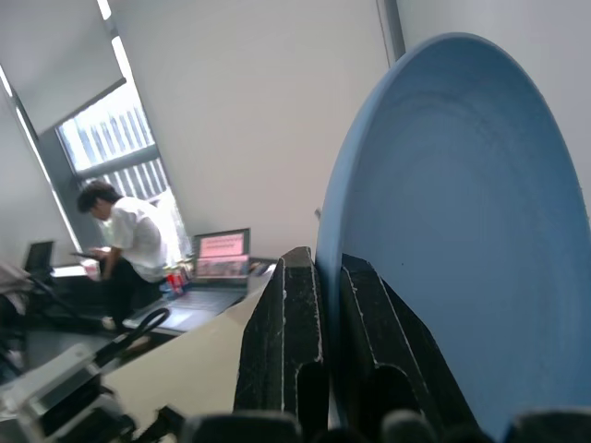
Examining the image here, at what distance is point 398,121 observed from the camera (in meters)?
0.13

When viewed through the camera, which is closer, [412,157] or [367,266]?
[367,266]

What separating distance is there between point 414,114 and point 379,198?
0.119ft

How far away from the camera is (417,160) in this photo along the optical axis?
141 mm

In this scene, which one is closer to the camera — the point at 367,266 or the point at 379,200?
the point at 367,266

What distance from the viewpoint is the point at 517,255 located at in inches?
6.97

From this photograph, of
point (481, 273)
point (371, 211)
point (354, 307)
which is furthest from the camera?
point (481, 273)

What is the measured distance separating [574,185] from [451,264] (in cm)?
8.6

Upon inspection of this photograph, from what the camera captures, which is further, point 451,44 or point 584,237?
point 584,237

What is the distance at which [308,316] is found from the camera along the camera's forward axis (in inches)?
2.58

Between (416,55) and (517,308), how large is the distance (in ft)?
0.43

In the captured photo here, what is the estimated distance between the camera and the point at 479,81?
151 mm

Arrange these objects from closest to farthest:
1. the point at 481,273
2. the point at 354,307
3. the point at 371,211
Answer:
the point at 354,307
the point at 371,211
the point at 481,273

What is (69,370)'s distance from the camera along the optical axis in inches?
8.58

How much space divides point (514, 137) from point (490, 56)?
0.147 feet

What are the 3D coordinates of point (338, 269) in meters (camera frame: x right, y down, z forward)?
(0.011, 0.010, 0.080)

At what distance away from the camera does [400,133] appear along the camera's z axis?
0.13 metres

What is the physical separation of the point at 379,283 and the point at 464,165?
10.9 centimetres

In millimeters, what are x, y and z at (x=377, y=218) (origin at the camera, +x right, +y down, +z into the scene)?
(30, -2, 125)

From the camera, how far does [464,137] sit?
0.518 ft

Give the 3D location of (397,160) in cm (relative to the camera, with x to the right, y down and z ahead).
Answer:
(3.9, -2.3, 13.2)

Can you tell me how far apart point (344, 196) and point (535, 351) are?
0.507 ft

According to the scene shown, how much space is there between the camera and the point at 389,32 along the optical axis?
0.86 m
